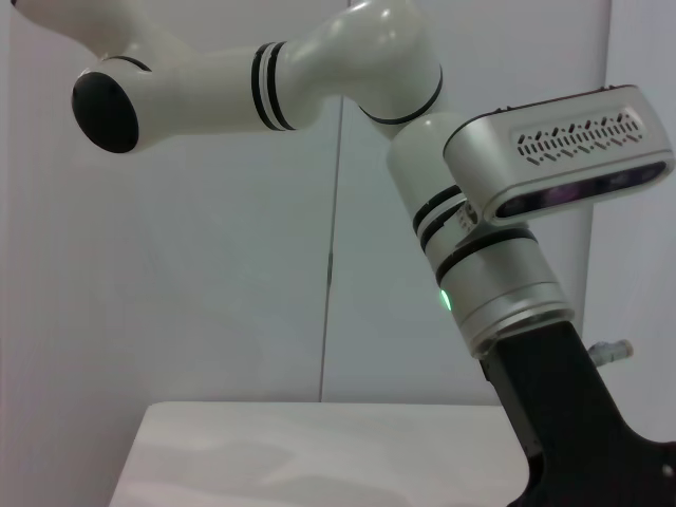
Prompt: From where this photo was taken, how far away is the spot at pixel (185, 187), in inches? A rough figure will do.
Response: 30 inches

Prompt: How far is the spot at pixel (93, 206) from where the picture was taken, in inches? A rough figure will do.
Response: 29 inches

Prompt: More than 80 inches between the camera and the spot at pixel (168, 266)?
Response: no

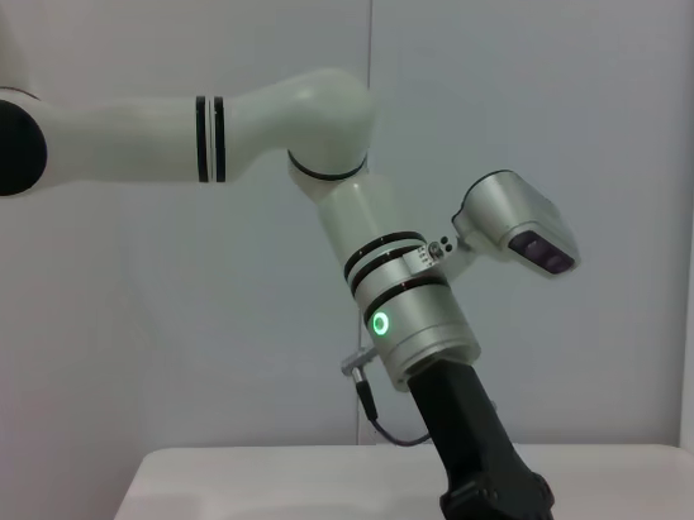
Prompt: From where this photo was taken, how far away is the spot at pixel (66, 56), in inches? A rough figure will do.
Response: 28 inches

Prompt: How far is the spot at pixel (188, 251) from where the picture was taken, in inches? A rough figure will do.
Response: 30 inches

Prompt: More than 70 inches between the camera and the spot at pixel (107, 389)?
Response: no

